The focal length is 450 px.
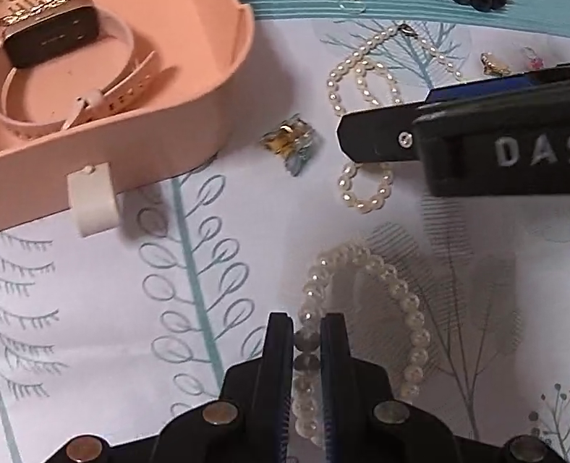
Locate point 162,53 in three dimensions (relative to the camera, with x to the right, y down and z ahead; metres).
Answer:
(-0.062, -0.088, 0.204)

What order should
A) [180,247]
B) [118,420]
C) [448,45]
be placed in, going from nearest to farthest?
1. [118,420]
2. [180,247]
3. [448,45]

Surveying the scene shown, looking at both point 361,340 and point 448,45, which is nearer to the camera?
point 361,340

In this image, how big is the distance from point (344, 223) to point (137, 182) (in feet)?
0.302

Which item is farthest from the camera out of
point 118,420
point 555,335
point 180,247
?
point 555,335

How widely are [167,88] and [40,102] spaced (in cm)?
6.3

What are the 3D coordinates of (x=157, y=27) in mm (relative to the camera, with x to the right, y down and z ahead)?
(-67, -105, 208)

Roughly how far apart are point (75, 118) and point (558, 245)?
25.4 cm

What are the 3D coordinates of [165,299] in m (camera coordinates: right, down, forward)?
(-0.048, 0.028, 0.174)

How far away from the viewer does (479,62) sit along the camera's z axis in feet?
0.825

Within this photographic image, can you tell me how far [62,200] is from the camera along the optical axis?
6.52 inches

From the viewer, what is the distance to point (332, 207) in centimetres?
20.0

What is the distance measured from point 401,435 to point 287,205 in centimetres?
13.3

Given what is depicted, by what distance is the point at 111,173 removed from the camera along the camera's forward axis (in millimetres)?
152

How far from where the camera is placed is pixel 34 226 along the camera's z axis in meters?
0.170

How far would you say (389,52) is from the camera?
0.774 feet

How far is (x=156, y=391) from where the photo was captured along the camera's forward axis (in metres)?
0.162

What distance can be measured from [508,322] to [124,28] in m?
0.236

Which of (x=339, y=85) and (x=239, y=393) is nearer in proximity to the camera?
(x=239, y=393)

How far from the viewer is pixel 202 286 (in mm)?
178

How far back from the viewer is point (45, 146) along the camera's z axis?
0.128 metres

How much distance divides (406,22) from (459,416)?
22.5 cm

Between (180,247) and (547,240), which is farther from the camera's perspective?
(547,240)
